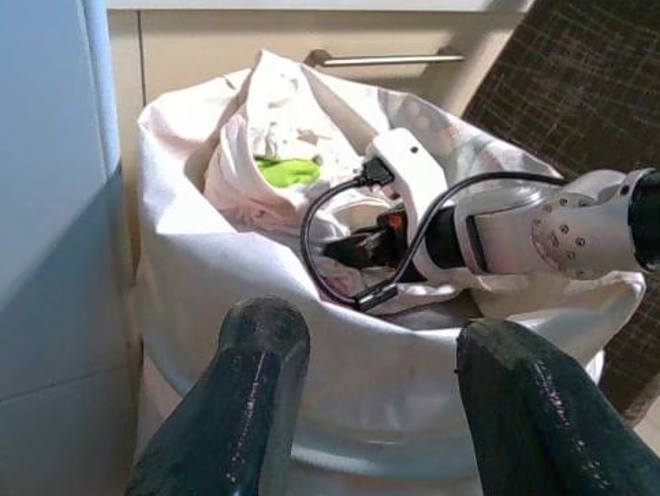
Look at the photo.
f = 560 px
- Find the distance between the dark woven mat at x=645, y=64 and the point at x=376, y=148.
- About 315 millimetres
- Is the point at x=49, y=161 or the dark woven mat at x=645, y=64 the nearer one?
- The point at x=49, y=161
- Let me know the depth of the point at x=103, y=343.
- About 405 millimetres
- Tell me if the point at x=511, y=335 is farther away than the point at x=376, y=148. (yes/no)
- No
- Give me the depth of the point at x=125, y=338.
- About 413 millimetres
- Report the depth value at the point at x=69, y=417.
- About 437 millimetres
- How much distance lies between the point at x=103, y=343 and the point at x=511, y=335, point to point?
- About 378 millimetres
